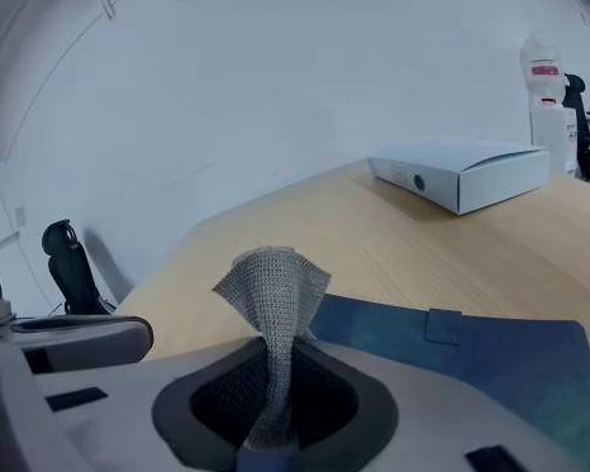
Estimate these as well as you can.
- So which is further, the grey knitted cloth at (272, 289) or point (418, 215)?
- Point (418, 215)
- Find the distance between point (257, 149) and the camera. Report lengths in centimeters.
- 80.7 cm
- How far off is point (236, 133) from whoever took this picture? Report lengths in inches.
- 30.5 in
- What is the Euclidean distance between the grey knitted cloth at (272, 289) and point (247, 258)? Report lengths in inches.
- 0.9 in
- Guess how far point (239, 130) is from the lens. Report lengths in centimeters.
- 77.0 cm
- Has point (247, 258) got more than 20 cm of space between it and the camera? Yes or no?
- No
